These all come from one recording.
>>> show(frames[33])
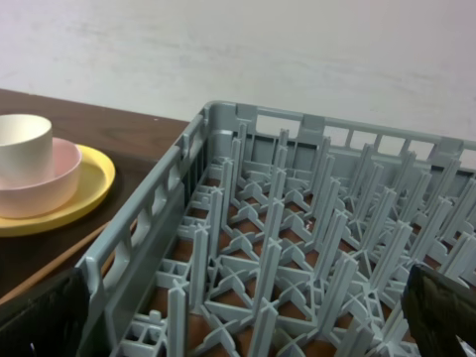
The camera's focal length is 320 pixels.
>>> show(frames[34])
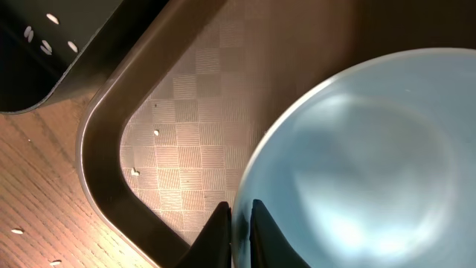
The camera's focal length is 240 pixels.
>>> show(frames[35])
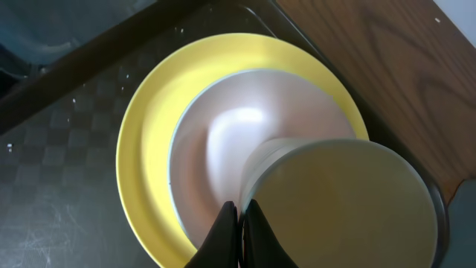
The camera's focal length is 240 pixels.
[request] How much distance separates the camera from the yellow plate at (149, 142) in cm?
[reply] roughly 16.6 cm
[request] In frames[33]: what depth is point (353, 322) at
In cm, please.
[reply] roughly 25.4 cm
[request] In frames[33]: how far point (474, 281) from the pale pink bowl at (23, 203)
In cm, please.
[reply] roughly 46.8 cm
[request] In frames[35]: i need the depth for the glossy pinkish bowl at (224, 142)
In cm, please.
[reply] roughly 15.6 cm
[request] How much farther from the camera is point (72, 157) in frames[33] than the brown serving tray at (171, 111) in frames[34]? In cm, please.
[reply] 26.2 cm
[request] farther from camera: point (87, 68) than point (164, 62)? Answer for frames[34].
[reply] no
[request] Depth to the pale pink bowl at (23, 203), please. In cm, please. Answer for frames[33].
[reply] roughly 32.5 cm
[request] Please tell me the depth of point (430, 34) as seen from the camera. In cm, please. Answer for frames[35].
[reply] roughly 27.2 cm
